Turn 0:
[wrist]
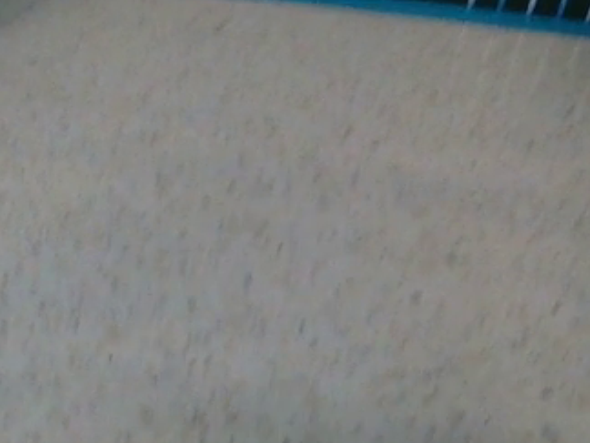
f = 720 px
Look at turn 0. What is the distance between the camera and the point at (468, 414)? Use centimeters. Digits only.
23.5
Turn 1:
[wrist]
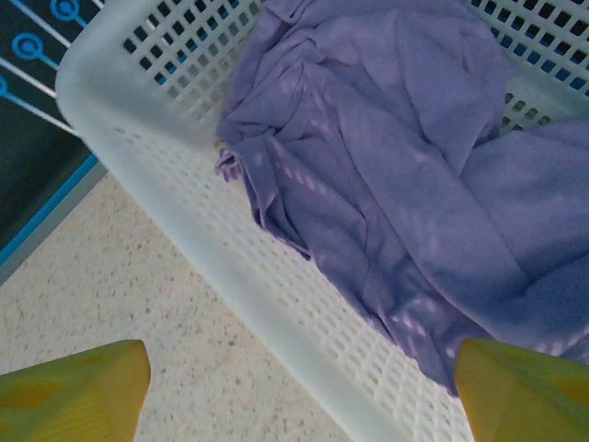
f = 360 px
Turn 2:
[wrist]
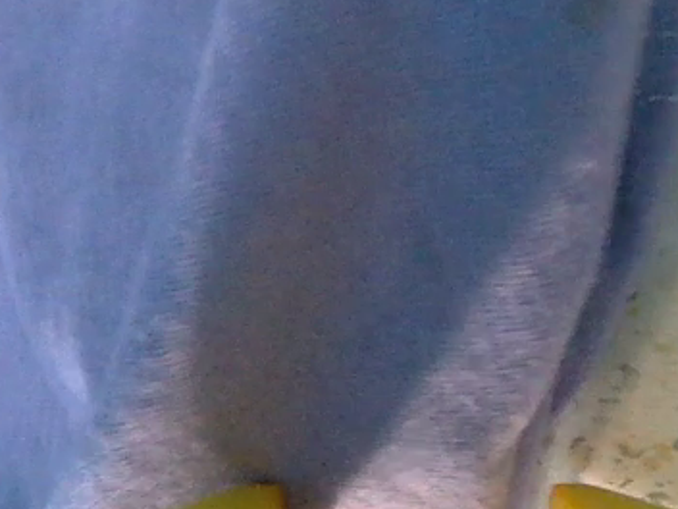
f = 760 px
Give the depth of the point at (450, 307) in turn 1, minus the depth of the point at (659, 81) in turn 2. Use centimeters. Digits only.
12.8
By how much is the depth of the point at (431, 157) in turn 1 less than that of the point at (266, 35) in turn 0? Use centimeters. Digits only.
17.4
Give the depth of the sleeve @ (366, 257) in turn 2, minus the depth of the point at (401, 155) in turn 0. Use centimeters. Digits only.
-23.6
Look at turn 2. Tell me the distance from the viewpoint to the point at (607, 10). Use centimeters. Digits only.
7.9
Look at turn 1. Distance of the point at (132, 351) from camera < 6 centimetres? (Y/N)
N
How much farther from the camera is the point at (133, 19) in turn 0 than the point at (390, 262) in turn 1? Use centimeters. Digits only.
16.6
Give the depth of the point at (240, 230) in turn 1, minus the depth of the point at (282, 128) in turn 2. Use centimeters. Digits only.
11.3
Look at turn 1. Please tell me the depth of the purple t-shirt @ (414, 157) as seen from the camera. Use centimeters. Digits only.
22.0
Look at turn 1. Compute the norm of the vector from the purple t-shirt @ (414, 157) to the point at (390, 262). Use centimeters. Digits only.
6.7
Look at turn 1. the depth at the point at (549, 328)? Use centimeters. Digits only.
18.1
